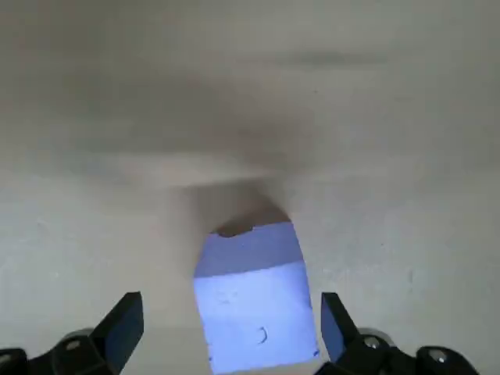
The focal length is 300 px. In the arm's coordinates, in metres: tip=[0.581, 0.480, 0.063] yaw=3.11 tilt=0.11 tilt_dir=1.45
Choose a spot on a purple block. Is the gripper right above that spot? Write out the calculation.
Purple block: pixel (254, 300)
Where the gripper would land: (234, 294)
Offset right in the image ≈ 0.010 m
Offset up in the image ≈ 0.003 m
Image right, in the arm's axes = (cos(yaw), sin(yaw)) = (cos(3.11), sin(3.11)) = (-1.000, 0.032)
Image up, in the arm's axes = (-sin(yaw), cos(yaw)) = (-0.032, -1.000)
Move = offset right × image right + offset up × image up = 0.010 × (-1.000, 0.032) + 0.003 × (-0.032, -1.000) = (-0.010, -0.003) m
Goal = tip + move = (0.581, 0.480) + (-0.010, -0.003) = (0.571, 0.477) m
Length of the move = √((-0.010)² + (-0.003)²) = 0.010 m
Lined up (within 0.02 m)? 0.010 < 0.02, so yes
